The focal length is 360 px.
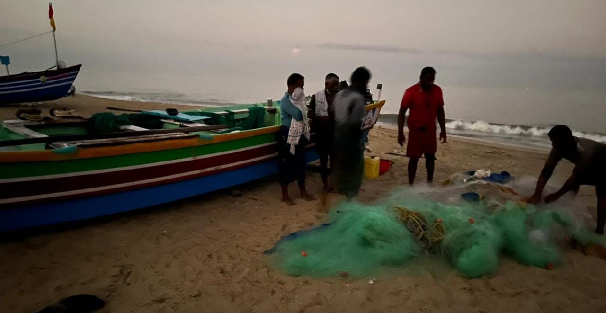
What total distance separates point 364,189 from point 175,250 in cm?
314

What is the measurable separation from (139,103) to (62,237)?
18556 millimetres

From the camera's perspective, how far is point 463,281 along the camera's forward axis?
10.3 feet

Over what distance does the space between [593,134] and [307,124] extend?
16774mm

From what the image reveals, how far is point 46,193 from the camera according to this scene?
3.52 meters

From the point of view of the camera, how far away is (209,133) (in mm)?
4738

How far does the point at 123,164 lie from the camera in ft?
13.0

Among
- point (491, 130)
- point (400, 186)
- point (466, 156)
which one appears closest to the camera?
point (400, 186)

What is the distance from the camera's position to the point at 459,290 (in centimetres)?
302

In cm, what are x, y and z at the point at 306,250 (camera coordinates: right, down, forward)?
(3, 91, 348)

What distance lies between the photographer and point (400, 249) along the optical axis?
10.7 ft

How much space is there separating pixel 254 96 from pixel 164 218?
102 ft

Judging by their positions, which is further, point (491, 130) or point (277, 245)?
point (491, 130)

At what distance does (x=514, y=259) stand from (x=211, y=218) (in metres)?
3.37

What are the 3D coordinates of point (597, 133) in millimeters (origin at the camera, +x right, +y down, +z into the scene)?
(13062, -1007, 15922)

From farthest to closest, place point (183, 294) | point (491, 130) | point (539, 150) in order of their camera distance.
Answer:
point (491, 130) → point (539, 150) → point (183, 294)

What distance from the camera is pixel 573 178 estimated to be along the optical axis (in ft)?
12.6

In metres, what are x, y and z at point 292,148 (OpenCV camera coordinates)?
(-0.14, -0.10, 4.79)

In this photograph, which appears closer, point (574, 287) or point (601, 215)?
point (574, 287)

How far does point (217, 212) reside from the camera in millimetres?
4676

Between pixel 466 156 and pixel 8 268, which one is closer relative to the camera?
pixel 8 268

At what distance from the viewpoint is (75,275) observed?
3.15m

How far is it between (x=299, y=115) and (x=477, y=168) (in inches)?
194
